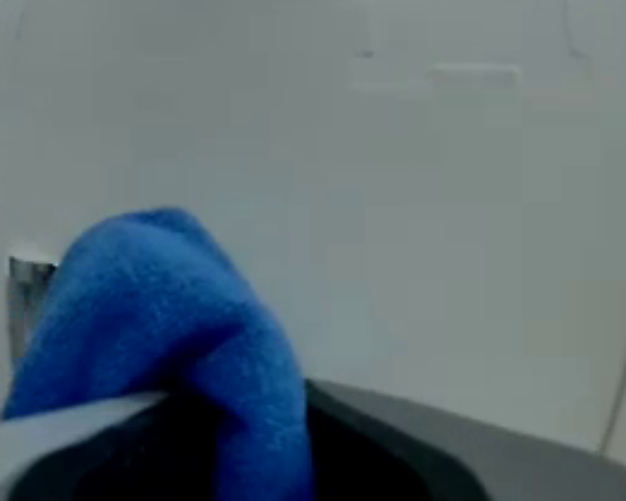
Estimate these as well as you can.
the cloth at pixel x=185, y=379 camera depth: 3 inches
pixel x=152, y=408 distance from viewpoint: 3 inches
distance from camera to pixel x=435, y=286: 4 inches
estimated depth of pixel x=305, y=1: 4 inches
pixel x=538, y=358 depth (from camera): 4 inches
